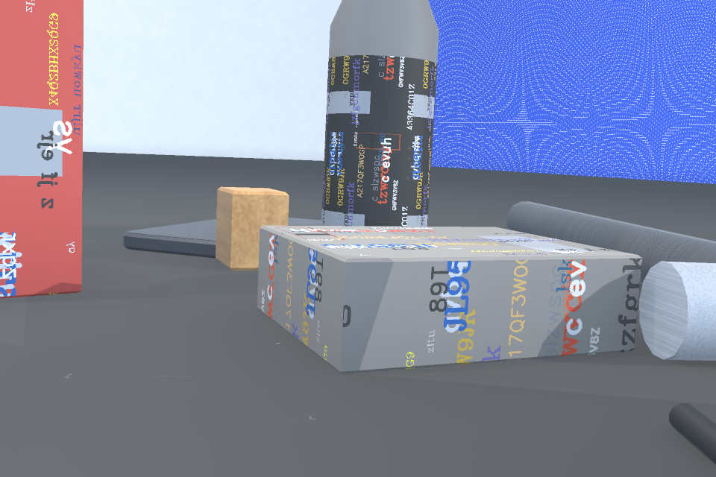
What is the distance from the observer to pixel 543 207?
452 mm

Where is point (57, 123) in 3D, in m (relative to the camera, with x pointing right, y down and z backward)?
(-0.099, -0.038, -0.245)

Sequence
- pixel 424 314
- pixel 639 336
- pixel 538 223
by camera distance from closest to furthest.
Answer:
1. pixel 424 314
2. pixel 639 336
3. pixel 538 223

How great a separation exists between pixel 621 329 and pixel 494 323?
0.139 feet

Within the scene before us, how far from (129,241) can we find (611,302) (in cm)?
24.0

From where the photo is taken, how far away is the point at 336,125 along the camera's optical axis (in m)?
0.356

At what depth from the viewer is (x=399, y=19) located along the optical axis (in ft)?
1.120

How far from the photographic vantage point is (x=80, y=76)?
0.248 meters

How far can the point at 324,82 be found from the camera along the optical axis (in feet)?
13.421

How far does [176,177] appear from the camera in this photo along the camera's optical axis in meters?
1.175

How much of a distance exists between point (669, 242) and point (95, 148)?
3.330 metres

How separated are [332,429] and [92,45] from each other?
11.338 feet

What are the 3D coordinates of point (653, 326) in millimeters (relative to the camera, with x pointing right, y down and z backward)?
(83, 25, -210)

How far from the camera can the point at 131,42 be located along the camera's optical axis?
133.26 inches

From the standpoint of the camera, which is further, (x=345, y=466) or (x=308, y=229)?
(x=308, y=229)

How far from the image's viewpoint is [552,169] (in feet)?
11.134

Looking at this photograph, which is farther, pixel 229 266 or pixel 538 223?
pixel 538 223
